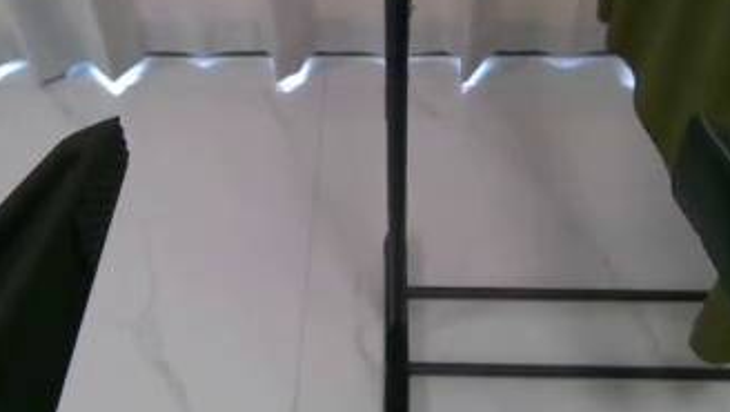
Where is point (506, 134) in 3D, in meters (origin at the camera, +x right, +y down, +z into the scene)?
(0.297, -0.152, 1.532)

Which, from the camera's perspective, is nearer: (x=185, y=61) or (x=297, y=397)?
(x=297, y=397)

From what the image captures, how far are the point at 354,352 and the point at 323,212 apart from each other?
1.010 feet

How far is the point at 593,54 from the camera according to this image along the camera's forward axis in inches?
64.46

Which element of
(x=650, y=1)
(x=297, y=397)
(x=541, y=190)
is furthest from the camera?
(x=541, y=190)

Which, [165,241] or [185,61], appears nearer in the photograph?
[165,241]

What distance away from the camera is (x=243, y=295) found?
1259 millimetres

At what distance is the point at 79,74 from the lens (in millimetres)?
1673

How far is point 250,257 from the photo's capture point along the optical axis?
1.31 m

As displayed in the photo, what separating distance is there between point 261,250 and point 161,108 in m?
0.48

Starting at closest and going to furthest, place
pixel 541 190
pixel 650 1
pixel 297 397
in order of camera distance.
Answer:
pixel 650 1, pixel 297 397, pixel 541 190

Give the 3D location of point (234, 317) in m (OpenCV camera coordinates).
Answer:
(-0.220, 0.186, 1.228)

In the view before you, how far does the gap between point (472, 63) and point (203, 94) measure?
0.61 metres

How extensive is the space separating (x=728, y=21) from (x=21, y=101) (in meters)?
1.46

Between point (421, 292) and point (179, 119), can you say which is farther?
point (179, 119)

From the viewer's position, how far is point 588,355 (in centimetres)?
117.9

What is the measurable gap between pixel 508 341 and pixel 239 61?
0.93 metres

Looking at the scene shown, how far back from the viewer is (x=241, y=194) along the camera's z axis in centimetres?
141.1

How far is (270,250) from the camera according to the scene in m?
1.32

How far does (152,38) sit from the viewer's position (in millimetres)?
1667

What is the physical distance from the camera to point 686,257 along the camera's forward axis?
1300 mm

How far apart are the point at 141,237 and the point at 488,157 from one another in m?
0.70

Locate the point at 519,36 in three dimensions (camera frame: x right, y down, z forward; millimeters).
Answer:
(347, -383, 1621)
